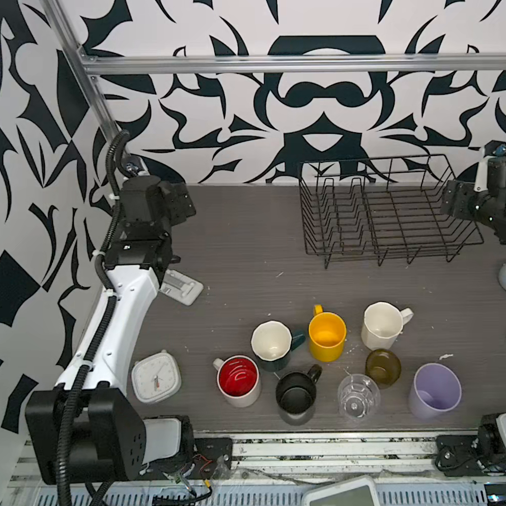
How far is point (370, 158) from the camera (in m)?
1.203
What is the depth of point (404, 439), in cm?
78.7
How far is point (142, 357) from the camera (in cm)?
83.8
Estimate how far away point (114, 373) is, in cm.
43.7
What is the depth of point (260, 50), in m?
0.949
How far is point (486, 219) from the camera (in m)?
0.635
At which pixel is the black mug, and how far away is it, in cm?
(296, 392), 82.7 cm
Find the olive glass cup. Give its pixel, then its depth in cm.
(384, 367), 85.9 cm
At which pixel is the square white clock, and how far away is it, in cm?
(164, 379), 82.5 cm
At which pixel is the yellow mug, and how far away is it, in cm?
(327, 333), 90.2 cm
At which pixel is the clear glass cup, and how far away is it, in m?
(359, 395), 0.830 m
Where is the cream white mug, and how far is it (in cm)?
(383, 322), 88.8 cm
